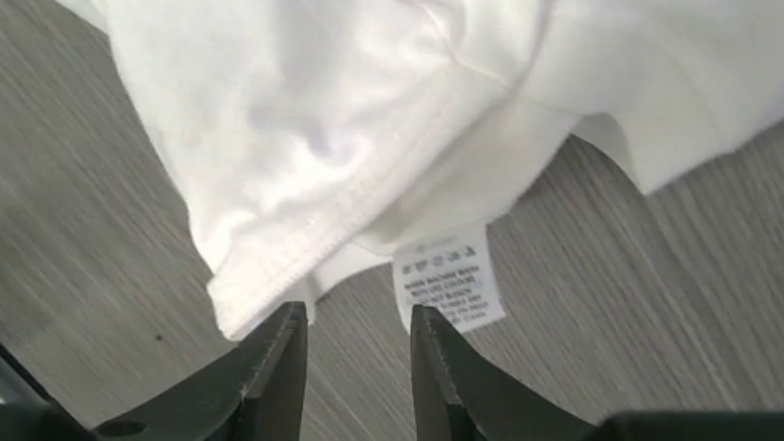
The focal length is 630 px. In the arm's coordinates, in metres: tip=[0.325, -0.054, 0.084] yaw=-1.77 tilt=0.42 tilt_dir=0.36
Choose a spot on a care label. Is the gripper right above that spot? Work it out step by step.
Care label: pixel (446, 271)
Going straight down, the gripper lands at: (393, 231)
Gap right in the image ≈ 0.017 m
Gap up in the image ≈ -0.005 m
Image right, in the arm's axes = (cos(yaw), sin(yaw)) = (cos(-1.77), sin(-1.77)) = (-0.198, -0.980)
Image up, in the arm's axes = (-sin(yaw), cos(yaw)) = (0.980, -0.198)
Move = gap right × image right + gap up × image up = 0.017 × (-0.198, -0.980) + (-0.005) × (0.980, -0.198) = (-0.008, -0.016) m
Target = tip + move = (0.325, -0.054) + (-0.008, -0.016) = (0.317, -0.070) m
Distance to move = √((-0.008)² + (-0.016)²) = 0.018 m
Lined up (within 0.02 m)? 0.018 < 0.02, so yes
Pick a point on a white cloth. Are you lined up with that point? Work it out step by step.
White cloth: pixel (359, 47)
Going straight down, the gripper lands at: (393, 231)
Gap right in the image ≈ -0.012 m
Gap up in the image ≈ 0.051 m
Image right, in the arm's axes = (cos(yaw), sin(yaw)) = (cos(-1.77), sin(-1.77)) = (-0.198, -0.980)
Image up, in the arm's axes = (-sin(yaw), cos(yaw)) = (0.980, -0.198)
Move = gap right × image right + gap up × image up = -0.012 × (-0.198, -0.980) + 0.051 × (0.980, -0.198) = (0.052, 0.002) m
Target = tip + move = (0.325, -0.054) + (0.052, 0.002) = (0.377, -0.052) m
Distance to move = √(0.052² + 0.002²) = 0.052 m
Lined up (within 0.02 m)? 0.052 ≥ 0.02, so no
